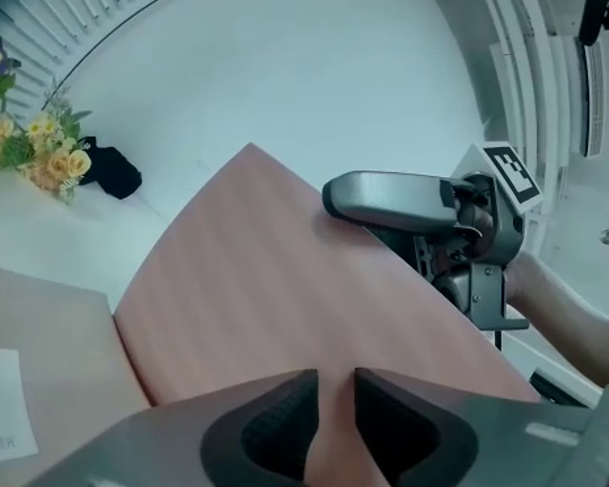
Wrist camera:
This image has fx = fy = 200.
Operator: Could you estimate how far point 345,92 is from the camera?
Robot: Around 68.9 cm
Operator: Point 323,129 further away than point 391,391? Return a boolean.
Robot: True
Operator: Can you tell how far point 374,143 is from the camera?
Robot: Around 80.2 cm
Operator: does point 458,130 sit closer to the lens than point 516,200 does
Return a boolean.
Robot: False
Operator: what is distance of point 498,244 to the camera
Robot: Around 9.8 cm
